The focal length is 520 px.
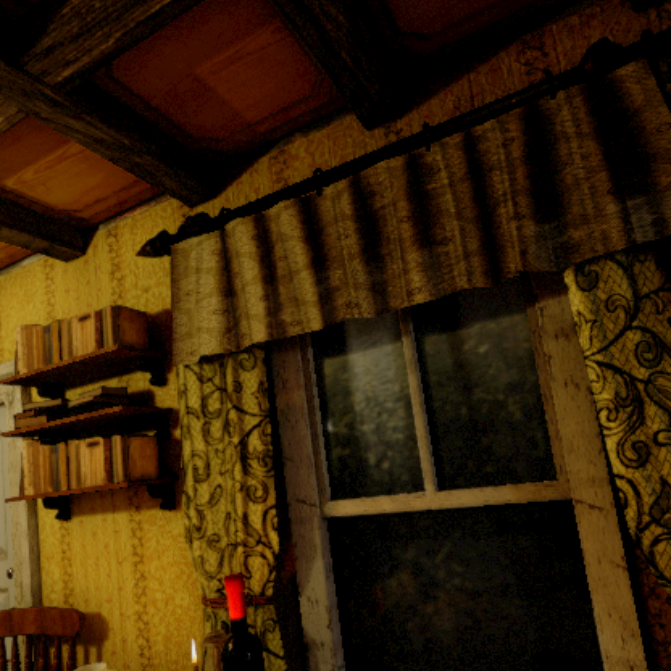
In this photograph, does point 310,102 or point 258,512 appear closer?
point 258,512

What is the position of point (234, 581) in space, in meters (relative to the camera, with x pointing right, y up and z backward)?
(-0.26, -0.64, -1.26)

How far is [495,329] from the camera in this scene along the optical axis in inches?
69.2

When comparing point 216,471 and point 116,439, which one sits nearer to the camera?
point 216,471

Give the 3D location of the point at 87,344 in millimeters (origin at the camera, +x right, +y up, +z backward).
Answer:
(-1062, -46, -2166)

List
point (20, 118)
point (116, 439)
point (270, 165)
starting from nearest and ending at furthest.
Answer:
1. point (20, 118)
2. point (116, 439)
3. point (270, 165)

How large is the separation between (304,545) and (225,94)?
5.37ft

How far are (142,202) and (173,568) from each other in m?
1.68

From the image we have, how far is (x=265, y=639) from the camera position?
169cm

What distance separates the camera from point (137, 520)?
2.20 metres

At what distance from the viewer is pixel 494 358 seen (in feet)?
5.71

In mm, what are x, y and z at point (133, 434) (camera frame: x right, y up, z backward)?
(-847, -419, -2075)

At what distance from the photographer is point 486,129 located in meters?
1.61

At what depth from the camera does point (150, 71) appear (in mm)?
1757

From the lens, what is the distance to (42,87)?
1578 mm

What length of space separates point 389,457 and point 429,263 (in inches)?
27.3

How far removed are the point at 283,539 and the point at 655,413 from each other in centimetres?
129

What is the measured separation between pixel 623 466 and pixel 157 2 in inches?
66.6

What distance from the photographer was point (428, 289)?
5.26ft

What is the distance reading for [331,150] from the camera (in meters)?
2.08

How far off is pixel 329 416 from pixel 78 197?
1.52 metres

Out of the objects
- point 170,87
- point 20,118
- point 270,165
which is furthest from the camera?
point 270,165

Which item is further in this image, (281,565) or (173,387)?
(173,387)
